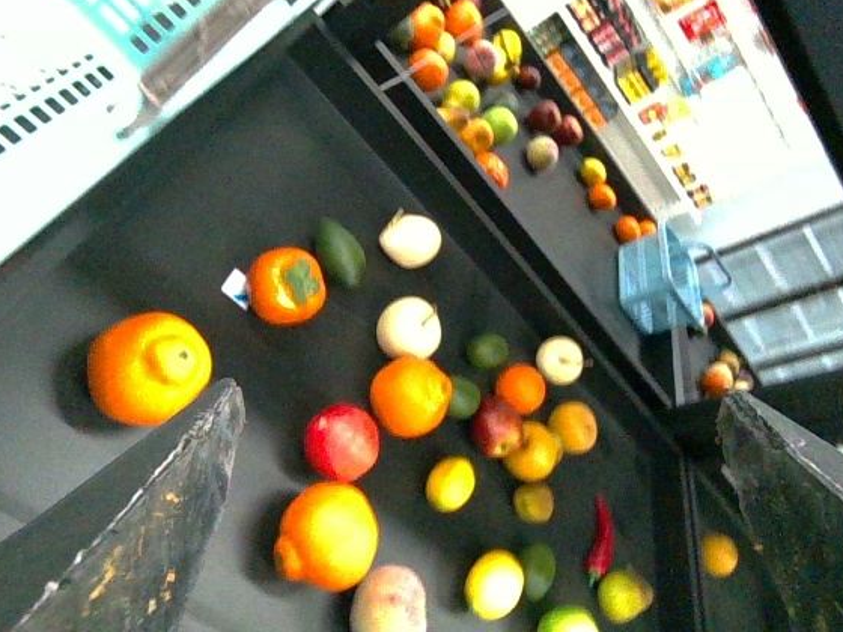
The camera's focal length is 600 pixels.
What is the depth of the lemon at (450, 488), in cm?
72.7
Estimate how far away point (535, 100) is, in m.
1.694
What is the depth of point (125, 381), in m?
0.471
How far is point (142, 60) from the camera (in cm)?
45.7
